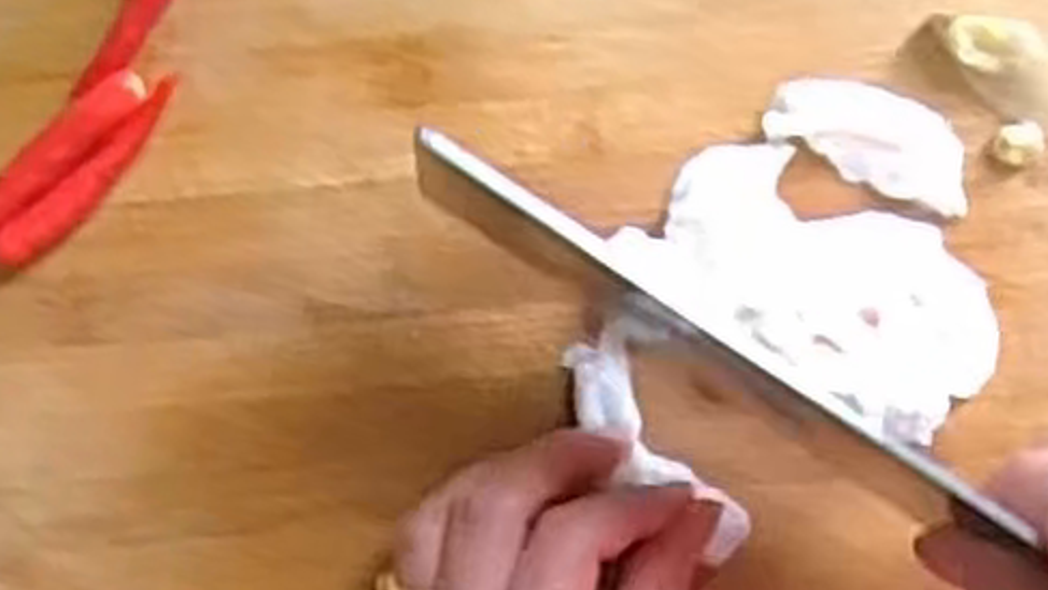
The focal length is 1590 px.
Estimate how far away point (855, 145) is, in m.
0.425
